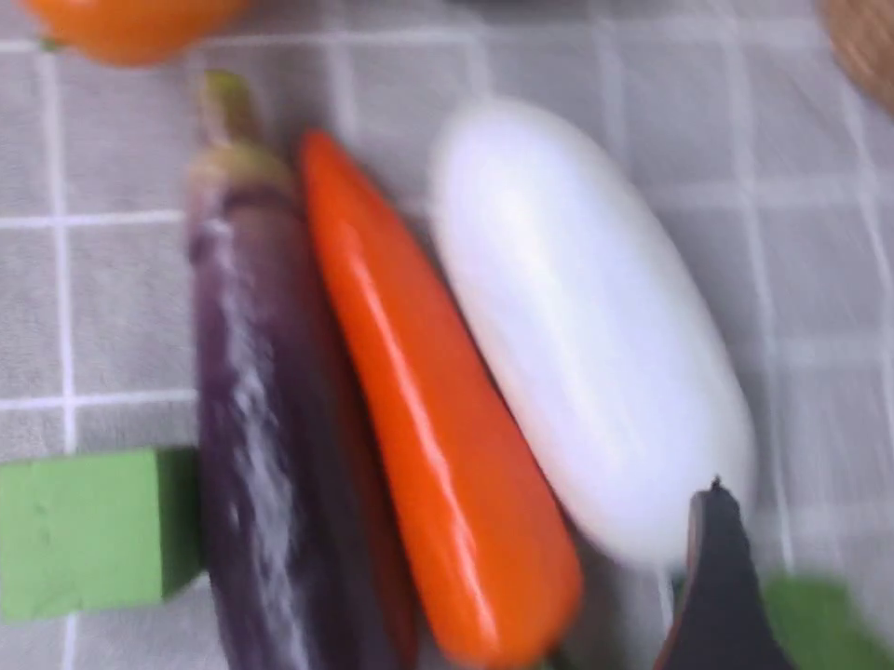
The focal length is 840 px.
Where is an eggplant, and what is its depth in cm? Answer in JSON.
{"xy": [250, 420], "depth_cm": 20.6}
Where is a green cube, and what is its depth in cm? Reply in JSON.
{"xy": [80, 529], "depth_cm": 20.6}
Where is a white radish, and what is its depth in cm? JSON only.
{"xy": [584, 327], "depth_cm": 22.5}
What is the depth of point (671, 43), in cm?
29.6
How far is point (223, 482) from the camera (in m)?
0.206
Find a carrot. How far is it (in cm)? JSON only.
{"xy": [426, 420], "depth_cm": 22.1}
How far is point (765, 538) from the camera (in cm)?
27.3
